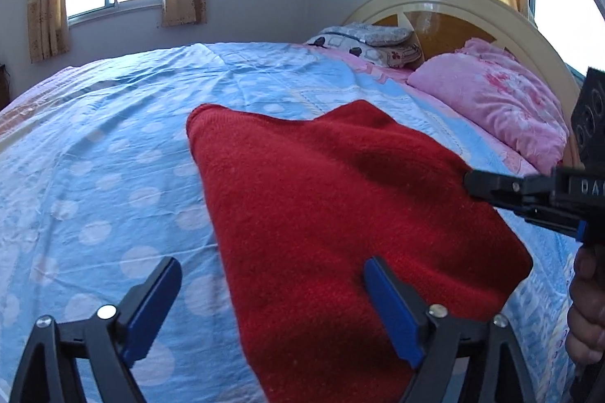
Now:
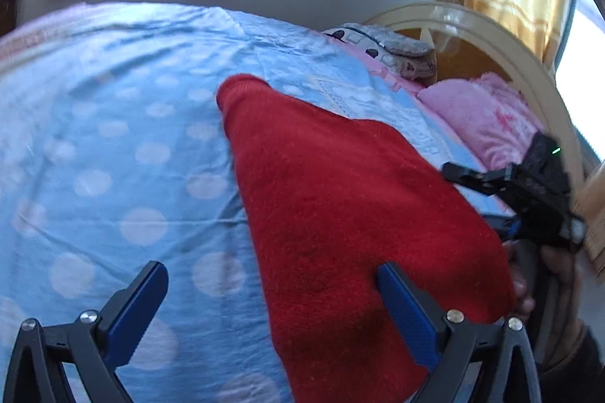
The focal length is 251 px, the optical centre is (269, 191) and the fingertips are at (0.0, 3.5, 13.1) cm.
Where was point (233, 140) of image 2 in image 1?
[201, 168]
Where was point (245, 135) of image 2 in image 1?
[211, 160]
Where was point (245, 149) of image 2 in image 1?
[211, 173]
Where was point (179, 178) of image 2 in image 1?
[169, 215]
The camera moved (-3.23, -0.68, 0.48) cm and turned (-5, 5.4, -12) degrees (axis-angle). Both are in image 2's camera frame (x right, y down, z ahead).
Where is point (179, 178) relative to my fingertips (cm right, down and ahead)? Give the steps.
Same point in image 1: (169, 215)
Lens distortion: too large to triangulate
Depth ~ 17.7 cm
Right of the camera ~ -6.6 cm
Down from the camera ~ -1.0 cm
From the fingertips = (right, down, depth) - fingertips = (-6.6, -1.0, 17.7) - (0.0, 3.5, 13.1) = (-6.6, -4.5, 4.6) cm
Between the fingers? no
